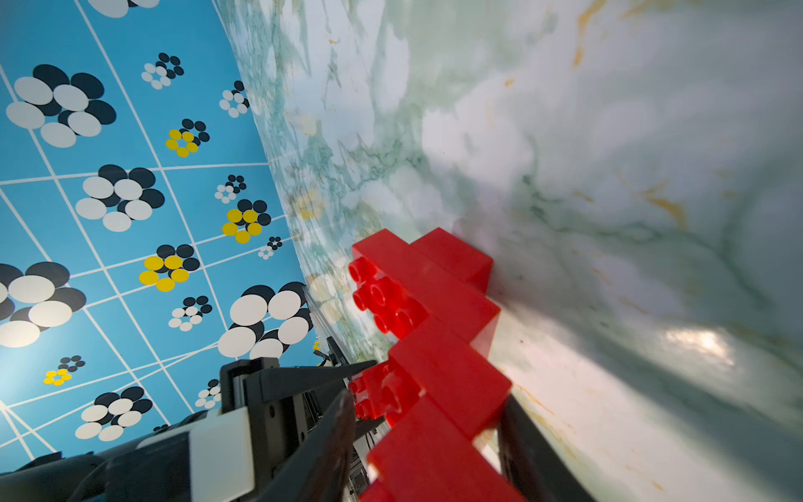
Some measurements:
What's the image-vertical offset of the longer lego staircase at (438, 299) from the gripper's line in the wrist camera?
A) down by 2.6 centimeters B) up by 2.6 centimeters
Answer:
B
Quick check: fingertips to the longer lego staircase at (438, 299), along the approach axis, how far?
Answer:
2.0 centimeters
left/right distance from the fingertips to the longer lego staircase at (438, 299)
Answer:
right by 0.7 centimeters
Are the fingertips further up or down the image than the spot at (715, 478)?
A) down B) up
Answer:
B
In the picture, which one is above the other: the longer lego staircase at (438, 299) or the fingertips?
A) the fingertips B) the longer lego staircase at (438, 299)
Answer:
B
